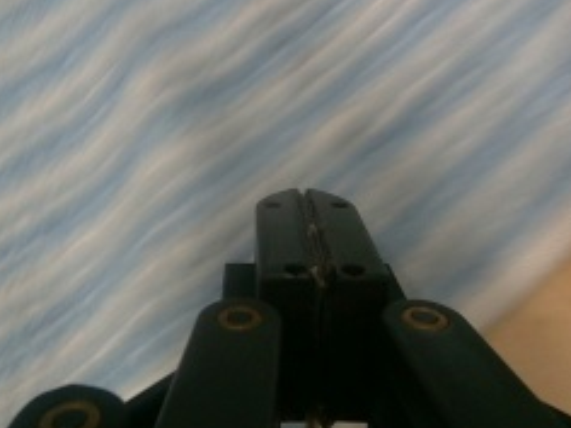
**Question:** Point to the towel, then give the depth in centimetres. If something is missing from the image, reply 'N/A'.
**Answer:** (160, 78), 13.7cm

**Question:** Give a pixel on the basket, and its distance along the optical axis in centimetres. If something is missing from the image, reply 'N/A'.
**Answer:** N/A

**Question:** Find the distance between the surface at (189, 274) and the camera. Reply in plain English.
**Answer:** Relative to the camera, the surface at (189, 274) sits at a depth of 11.9cm.

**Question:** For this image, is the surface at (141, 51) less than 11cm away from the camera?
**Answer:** No

